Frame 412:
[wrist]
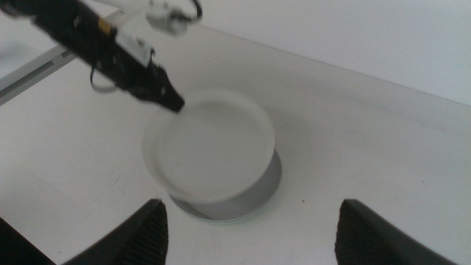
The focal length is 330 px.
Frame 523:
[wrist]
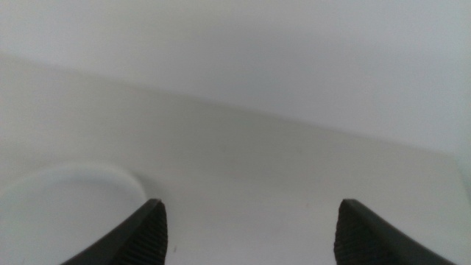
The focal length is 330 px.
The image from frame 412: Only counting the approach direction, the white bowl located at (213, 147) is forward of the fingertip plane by 0.353 meters.
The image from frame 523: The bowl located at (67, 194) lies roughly 0.394 meters from the fingertips.
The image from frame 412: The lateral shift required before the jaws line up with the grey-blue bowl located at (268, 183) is 0.043 meters to the right.
